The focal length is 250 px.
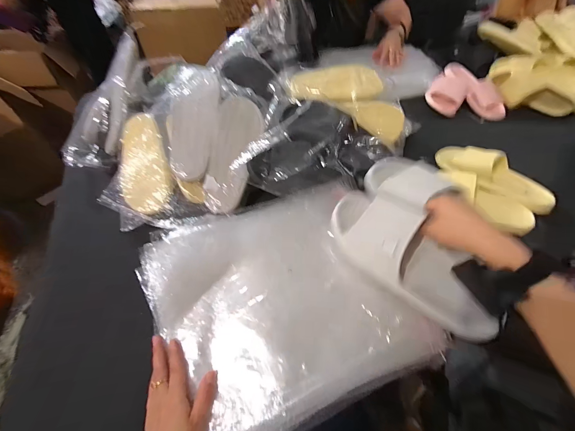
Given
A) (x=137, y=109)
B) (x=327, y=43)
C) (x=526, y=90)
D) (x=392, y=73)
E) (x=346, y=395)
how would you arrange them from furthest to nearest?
(x=327, y=43)
(x=392, y=73)
(x=526, y=90)
(x=137, y=109)
(x=346, y=395)

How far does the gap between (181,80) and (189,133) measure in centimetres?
14.2

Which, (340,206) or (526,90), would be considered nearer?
(340,206)

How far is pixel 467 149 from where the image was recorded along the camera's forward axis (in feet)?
2.084

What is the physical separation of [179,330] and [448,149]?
2.451 ft

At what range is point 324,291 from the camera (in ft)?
1.305

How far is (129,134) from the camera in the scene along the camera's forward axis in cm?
54.5

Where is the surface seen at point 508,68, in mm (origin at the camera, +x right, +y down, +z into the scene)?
(726, -481, 806)

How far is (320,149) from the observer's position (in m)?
0.472

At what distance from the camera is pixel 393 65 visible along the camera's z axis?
0.969 metres

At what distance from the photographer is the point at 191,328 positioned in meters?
0.375

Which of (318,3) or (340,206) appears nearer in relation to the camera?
(340,206)

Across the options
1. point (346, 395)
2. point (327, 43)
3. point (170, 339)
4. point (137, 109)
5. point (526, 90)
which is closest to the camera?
point (346, 395)

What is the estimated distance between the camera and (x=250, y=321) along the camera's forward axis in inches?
14.65

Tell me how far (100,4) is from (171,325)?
2396mm

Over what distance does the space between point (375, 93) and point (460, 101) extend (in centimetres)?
36.6

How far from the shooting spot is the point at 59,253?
0.532 metres

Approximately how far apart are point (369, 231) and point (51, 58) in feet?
6.655

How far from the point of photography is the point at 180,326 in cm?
37.4

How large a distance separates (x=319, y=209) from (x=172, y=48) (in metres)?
1.436

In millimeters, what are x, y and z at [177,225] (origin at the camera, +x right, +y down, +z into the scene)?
(-210, 19, 470)

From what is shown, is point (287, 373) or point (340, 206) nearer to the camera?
point (287, 373)

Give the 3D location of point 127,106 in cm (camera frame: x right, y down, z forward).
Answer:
(-35.2, -23.9, 53.9)
